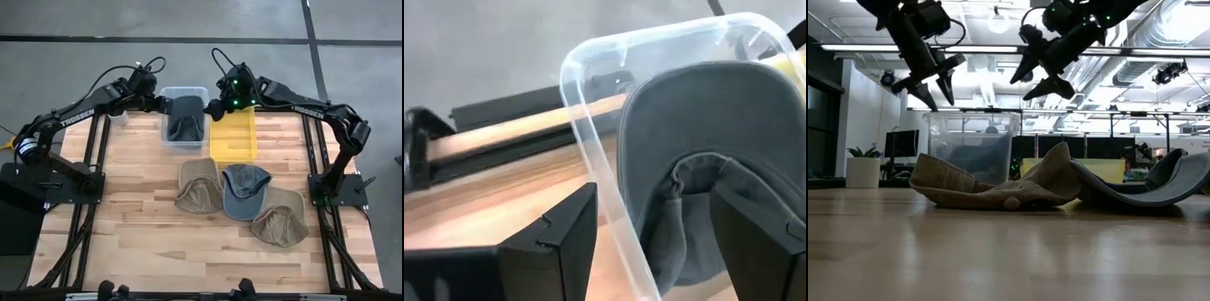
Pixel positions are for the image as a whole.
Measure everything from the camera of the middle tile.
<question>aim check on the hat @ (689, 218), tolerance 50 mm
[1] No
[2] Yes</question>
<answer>1</answer>
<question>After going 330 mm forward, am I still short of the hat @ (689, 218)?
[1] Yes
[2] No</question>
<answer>2</answer>
